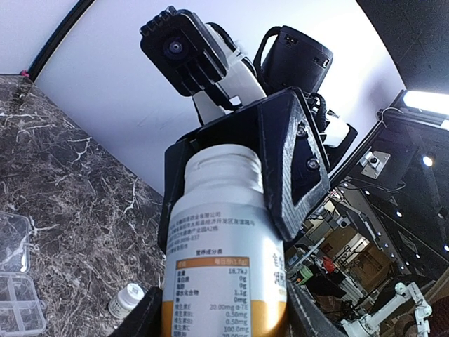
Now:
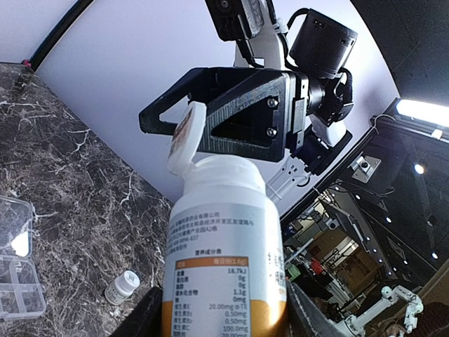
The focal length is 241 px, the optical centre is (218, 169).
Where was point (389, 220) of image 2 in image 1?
[399, 214]
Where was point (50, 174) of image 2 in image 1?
[49, 185]
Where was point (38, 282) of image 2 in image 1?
[37, 298]
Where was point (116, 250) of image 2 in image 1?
[120, 261]
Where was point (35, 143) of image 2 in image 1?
[34, 154]
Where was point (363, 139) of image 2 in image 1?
[371, 134]
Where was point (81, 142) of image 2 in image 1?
[82, 151]
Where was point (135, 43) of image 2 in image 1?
[133, 47]
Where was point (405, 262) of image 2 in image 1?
[418, 256]
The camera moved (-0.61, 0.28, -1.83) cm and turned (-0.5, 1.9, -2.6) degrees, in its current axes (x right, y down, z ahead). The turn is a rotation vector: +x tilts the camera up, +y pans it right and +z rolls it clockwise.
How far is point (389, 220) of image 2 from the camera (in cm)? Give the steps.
Match in image 1: (399, 214)
Lens distortion: too large to triangulate
Depth by eye ≈ 463.2 cm
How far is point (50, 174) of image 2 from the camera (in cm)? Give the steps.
Match in image 1: (49, 185)
Lens distortion: too large to triangulate
Depth by eye ≈ 34.6 cm
